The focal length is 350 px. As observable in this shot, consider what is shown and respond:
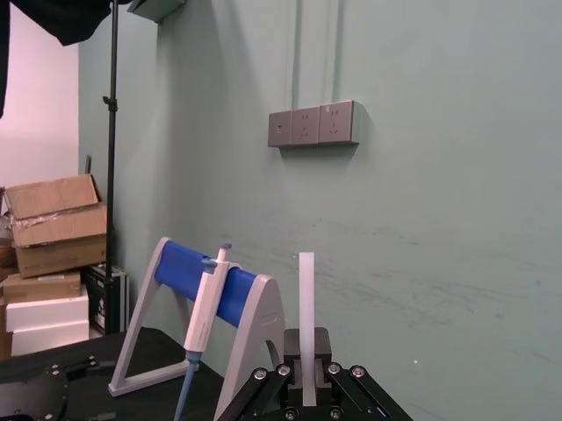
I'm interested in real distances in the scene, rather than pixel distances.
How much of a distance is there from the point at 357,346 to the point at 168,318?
960mm

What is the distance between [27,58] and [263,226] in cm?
222.9

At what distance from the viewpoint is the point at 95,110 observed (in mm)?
2134

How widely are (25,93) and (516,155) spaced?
269.0 centimetres

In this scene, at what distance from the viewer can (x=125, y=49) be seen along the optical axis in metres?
1.70

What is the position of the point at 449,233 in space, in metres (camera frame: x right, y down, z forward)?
(0.299, 0.032, 0.625)

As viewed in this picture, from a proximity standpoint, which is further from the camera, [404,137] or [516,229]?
[404,137]

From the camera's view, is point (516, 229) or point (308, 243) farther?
point (308, 243)

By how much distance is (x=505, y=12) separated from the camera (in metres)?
0.56

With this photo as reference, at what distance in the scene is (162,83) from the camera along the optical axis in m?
1.41

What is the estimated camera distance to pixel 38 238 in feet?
5.10

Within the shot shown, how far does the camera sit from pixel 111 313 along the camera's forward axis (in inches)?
58.09

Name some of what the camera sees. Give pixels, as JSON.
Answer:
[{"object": "rod", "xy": [305, 299]}]

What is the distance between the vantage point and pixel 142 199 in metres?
1.56

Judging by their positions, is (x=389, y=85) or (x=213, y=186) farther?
(x=213, y=186)

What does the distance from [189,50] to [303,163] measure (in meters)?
0.73

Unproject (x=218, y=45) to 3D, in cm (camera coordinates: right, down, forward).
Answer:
(-21.9, -56.4, 113.3)

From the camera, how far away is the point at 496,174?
1.875 ft
